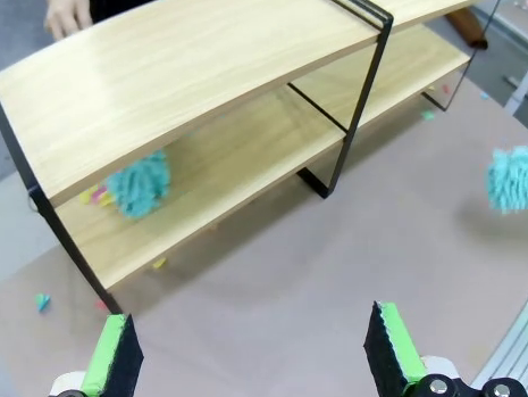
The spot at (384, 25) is 351 millimeters above the work surface.
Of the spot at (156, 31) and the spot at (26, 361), the spot at (156, 31) is higher.
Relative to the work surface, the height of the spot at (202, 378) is 0 millimeters.
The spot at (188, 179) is 163 millimeters above the work surface.
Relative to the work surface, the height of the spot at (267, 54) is 342 millimeters.
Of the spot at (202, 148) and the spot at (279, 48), the spot at (279, 48) is higher.
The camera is 591 millimeters above the work surface.
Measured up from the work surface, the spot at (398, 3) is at 340 millimeters.
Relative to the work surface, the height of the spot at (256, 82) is 342 millimeters.
